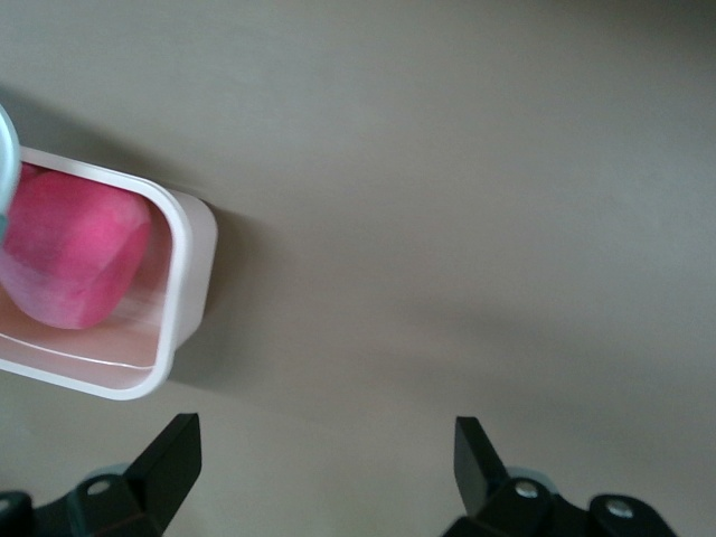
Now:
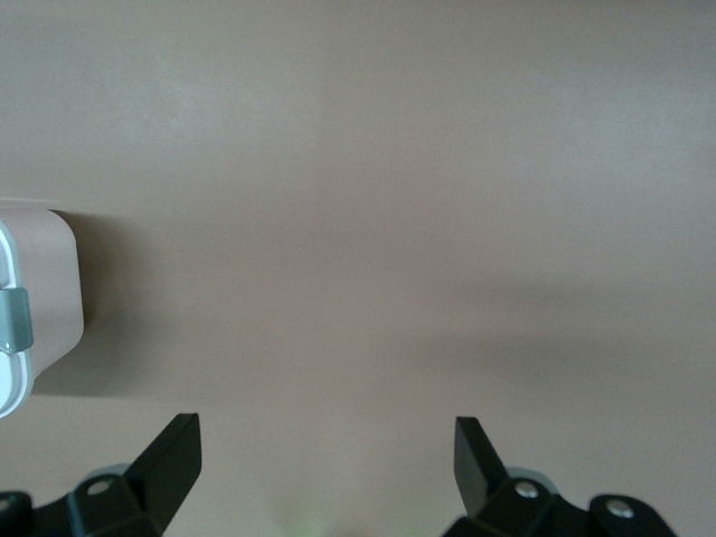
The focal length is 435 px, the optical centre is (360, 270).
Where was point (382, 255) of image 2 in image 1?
[514, 313]
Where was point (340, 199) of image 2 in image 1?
[488, 250]
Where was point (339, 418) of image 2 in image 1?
[427, 462]
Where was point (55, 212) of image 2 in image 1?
[207, 204]
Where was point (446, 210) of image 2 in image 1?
[591, 283]
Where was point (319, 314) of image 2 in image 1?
[436, 357]
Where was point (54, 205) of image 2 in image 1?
[203, 195]
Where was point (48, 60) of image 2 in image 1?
[236, 57]
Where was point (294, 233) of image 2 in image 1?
[433, 272]
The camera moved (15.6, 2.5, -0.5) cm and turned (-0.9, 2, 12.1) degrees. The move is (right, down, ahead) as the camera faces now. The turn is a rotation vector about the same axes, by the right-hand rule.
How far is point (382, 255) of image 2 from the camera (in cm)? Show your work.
Same point in image 1: (514, 313)
Lens distortion: small
Without the rotation = (514, 313) rotated by (0.9, -2, -12.1) degrees = (502, 274)
Disparity in x = 502 - 382 = 120 px
Pixels from centre = 502 - 360 = 142 px
Depth = (focal length × move right - pixels from centre × move ahead) / disparity = (435 × 15.6 - 142 × (-0.5)) / 120 = (6786 - (-71)) / 120 = 6857 / 120 = 57.1 cm
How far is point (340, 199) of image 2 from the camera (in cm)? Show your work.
Same point in image 1: (488, 250)
Lens distortion: small
Without the rotation = (488, 250) rotated by (0.9, -2, -12.1) degrees = (464, 219)
Disparity in x = 464 - 340 = 124 px
Pixels from centre = 464 - 360 = 104 px
Depth = (focal length × move right - pixels from centre × move ahead) / disparity = (435 × 15.6 - 104 × (-0.5)) / 124 = (6786 - (-52)) / 124 = 6838 / 124 = 55.1 cm
